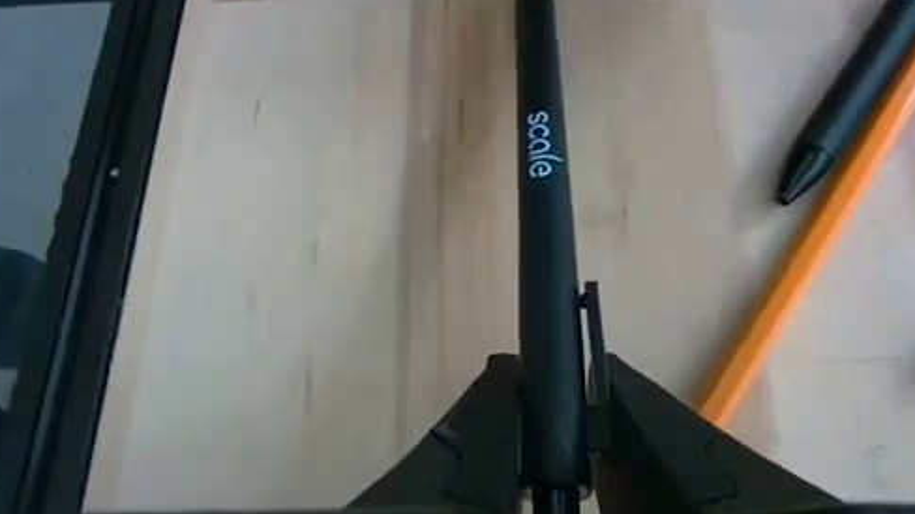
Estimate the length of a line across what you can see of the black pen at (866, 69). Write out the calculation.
Real size ≈ 1.1 cm
Endpoints: (851, 59), (892, 86)
Size in pixels = √((892 − 851)² + (86 − 59)²) = 49 px
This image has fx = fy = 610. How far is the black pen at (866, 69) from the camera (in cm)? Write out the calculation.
Distance = focal length × real size ÷ size in pixels = 610 × 1.1 ÷ 49 = 13.7 cm
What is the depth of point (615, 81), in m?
0.150
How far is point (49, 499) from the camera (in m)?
0.123
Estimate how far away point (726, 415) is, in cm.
12.0
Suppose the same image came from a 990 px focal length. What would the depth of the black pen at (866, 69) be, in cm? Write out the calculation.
Distance = focal length × real size ÷ size in pixels = 990 × 1.1 ÷ 49 = 22.2 cm
